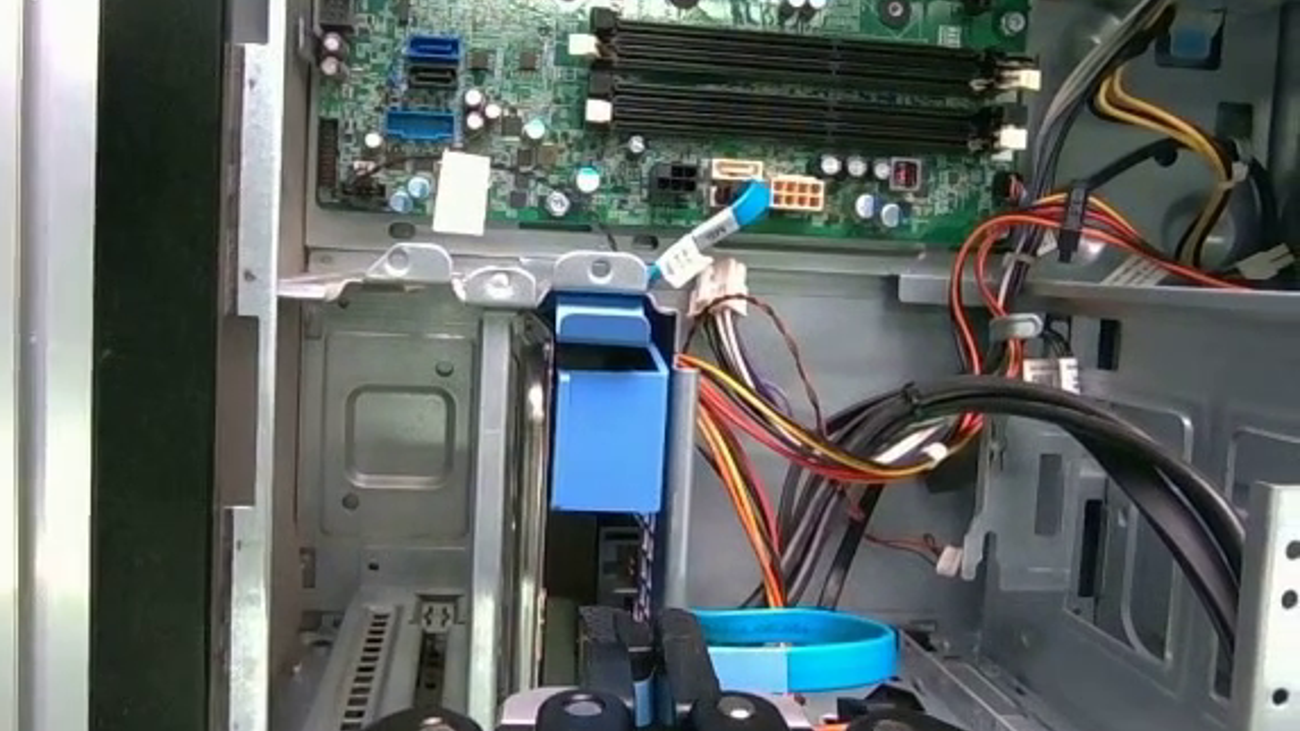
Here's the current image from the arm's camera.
Prompt: Longest side of the blue bracket near <611, 371> — how long?
Options: 0.04 metres | 0.11 metres | 0.02 metres | 0.07 metres
Response: 0.04 metres

Prompt: The blue bracket near <611, 371>: how wide?
Options: 0.02 metres | 0.01 metres
Response: 0.02 metres

Prompt: What's the distance from my viewpoint to the blue bracket near <611, 371>?
Options: 0.34 metres | 0.17 metres | 0.08 metres | 0.04 metres
Response: 0.17 metres

